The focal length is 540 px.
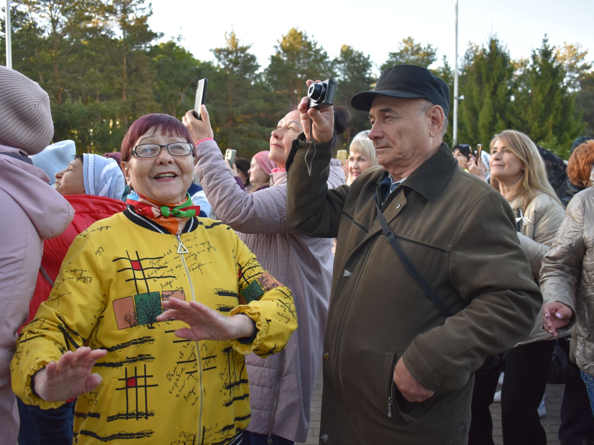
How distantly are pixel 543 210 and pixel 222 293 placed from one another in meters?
2.62

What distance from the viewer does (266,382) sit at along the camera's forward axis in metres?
2.84

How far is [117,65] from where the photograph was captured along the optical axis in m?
31.6

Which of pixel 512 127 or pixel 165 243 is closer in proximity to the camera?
pixel 165 243

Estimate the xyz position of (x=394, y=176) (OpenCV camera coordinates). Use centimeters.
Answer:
(43, -20, 238)

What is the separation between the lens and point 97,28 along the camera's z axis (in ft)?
100

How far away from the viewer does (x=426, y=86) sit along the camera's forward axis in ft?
7.40

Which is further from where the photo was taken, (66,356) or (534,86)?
(534,86)

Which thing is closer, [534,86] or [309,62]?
[534,86]

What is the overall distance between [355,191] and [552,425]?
3.33m

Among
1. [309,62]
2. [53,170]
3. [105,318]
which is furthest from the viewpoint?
[309,62]

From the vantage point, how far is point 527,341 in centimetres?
326

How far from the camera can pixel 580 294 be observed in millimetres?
2981

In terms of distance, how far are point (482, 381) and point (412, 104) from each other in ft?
6.89

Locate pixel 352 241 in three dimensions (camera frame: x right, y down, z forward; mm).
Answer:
(240, 83, 2318)

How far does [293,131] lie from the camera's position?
3.12 metres

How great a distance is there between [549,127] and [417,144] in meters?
36.6

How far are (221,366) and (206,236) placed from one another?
0.51m

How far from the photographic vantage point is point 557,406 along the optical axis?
506 centimetres

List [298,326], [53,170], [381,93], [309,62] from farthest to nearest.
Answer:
[309,62] → [53,170] → [298,326] → [381,93]

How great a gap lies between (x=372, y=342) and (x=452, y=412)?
42 centimetres

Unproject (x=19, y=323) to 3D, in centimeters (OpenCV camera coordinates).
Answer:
(-95, 35, 182)

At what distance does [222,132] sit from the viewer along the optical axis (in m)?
36.8
